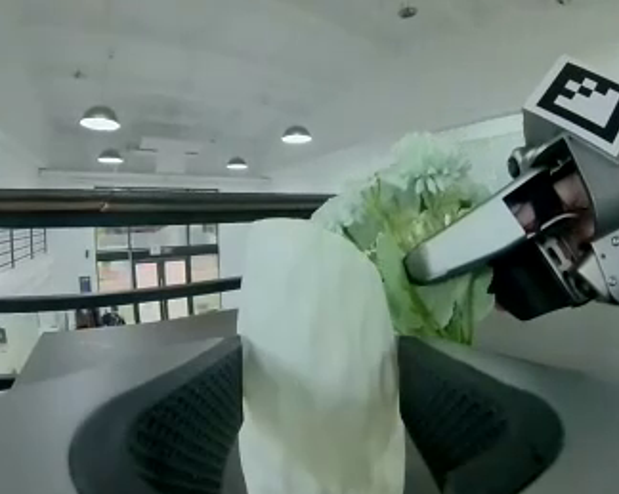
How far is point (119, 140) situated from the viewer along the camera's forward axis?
5364 mm

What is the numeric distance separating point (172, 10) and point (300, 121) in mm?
3693

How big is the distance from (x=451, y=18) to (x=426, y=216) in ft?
14.500

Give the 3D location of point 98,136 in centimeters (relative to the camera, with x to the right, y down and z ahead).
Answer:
(-453.4, -217.5, 511.9)

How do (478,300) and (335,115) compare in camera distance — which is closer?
(478,300)

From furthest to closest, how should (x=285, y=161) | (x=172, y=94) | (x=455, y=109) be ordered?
(x=285, y=161) > (x=172, y=94) > (x=455, y=109)

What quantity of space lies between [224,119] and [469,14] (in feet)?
16.714

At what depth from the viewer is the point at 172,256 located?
24.248 feet

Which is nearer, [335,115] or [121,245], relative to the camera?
[335,115]

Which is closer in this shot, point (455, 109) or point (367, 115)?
point (455, 109)

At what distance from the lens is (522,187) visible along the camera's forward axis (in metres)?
0.143

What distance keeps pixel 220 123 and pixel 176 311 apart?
205.49 inches

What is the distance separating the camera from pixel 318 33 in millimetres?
3372

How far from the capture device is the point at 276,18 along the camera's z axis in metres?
3.038

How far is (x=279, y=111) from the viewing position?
225.97 inches

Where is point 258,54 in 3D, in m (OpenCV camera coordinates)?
(-0.846, -2.987, 3.864)

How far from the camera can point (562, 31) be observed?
205.3 centimetres

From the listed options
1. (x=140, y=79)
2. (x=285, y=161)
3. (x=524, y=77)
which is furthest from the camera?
(x=285, y=161)

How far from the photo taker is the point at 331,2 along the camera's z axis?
274.6 cm

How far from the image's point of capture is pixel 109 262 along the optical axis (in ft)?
22.431

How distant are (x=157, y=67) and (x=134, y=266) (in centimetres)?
533.7

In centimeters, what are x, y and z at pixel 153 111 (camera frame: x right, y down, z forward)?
(-321.7, -264.0, 507.7)

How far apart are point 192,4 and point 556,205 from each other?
4.145 metres
